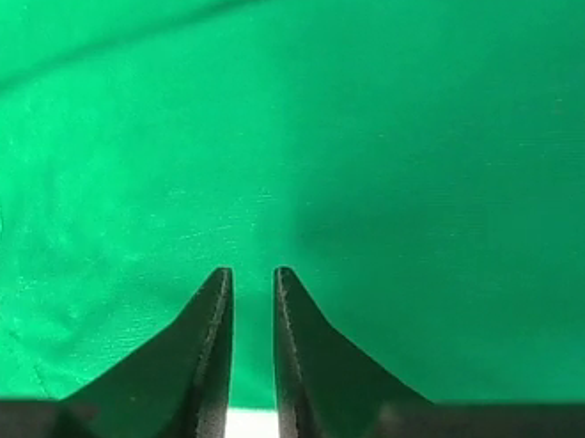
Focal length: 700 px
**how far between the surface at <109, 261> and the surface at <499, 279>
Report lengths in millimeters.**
~117 mm

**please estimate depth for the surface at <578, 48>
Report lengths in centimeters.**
~13 cm

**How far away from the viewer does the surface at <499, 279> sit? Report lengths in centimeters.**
~15 cm

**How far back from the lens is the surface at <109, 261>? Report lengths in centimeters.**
~21 cm

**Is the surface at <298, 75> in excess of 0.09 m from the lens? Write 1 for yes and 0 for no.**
1

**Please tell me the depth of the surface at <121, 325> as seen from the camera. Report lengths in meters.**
~0.21 m

